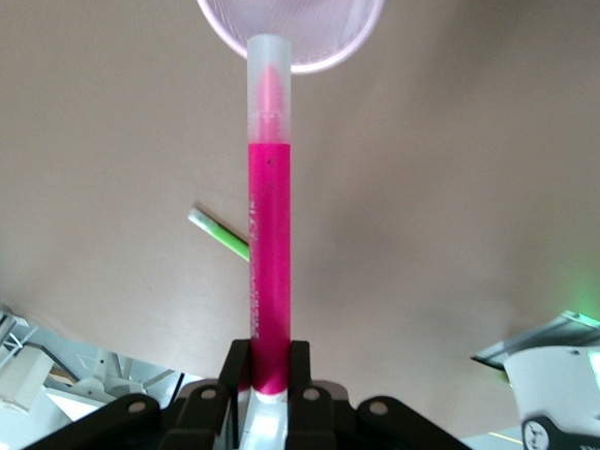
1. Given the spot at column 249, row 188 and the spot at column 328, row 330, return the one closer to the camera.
spot at column 249, row 188
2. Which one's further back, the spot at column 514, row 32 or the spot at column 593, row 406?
spot at column 593, row 406
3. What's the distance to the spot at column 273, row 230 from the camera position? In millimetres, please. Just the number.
137
